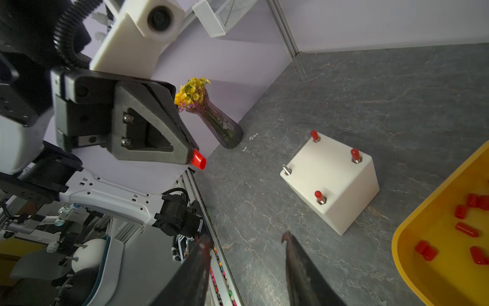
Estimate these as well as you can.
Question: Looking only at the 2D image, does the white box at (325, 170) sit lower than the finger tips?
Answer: No

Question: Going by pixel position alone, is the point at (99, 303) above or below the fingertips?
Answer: Below

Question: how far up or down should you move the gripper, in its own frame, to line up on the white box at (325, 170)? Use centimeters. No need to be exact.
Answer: Down 7 cm

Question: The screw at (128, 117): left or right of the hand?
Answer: Left

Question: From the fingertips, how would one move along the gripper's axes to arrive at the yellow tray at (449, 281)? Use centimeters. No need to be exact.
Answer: Right 26 cm, down 15 cm, forward 7 cm

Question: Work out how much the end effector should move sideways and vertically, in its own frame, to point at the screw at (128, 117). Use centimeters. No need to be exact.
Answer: Left 9 cm, up 5 cm

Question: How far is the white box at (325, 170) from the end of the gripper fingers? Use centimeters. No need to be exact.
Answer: 23 cm

